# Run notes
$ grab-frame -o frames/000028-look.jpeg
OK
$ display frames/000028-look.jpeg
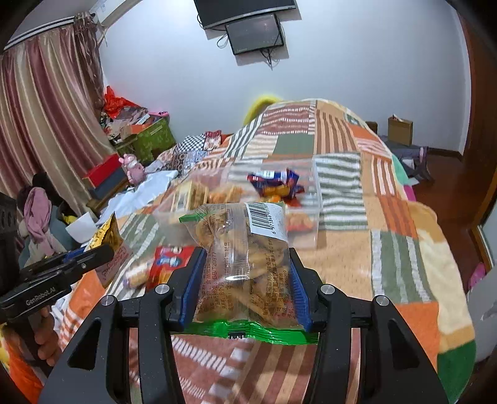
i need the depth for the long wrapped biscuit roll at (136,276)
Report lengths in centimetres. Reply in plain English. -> Along the camera's viewing axis, the long wrapped biscuit roll at (136,276) is 26.6 cm out.
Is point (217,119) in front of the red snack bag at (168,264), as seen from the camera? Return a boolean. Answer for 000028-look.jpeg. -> False
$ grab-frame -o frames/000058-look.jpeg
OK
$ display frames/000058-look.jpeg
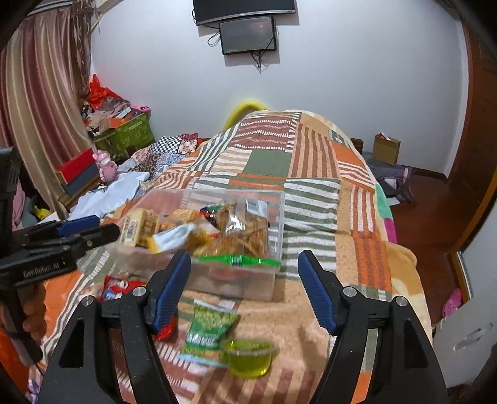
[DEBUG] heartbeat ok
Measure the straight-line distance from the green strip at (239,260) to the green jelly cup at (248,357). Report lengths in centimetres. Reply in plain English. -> distance from the green strip at (239,260) to the green jelly cup at (248,357) is roughly 10.2 cm
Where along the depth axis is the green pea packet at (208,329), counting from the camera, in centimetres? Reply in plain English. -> Looking through the camera, the green pea packet at (208,329) is about 18.2 cm away.
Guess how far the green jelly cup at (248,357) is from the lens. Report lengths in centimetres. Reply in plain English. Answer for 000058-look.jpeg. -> The scene depth at the green jelly cup at (248,357) is 14.3 cm.
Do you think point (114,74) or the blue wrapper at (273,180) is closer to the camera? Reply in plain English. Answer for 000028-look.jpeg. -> Out of point (114,74) and the blue wrapper at (273,180), closest to the camera is the blue wrapper at (273,180).
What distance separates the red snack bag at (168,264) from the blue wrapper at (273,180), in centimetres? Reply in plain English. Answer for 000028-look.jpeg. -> The direct distance between the red snack bag at (168,264) and the blue wrapper at (273,180) works out to 20.0 cm.
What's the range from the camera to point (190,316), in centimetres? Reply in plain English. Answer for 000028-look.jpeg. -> From where the picture was taken, point (190,316) is about 7.2 cm away.
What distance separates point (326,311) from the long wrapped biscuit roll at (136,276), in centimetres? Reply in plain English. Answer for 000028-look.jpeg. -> The Euclidean distance from point (326,311) to the long wrapped biscuit roll at (136,276) measures 29.9 cm.
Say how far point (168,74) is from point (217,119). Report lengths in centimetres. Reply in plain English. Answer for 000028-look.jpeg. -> Measured point to point, point (168,74) and point (217,119) are 68.7 cm apart.
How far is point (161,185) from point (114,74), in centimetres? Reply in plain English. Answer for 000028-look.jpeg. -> Going straight from point (161,185) to point (114,74) covers 181.0 cm.
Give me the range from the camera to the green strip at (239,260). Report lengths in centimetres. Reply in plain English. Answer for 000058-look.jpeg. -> In camera coordinates, the green strip at (239,260) has a depth of 18.6 cm.
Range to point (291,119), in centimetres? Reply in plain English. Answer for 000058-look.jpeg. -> The estimated depth of point (291,119) from the camera is 58.9 cm.
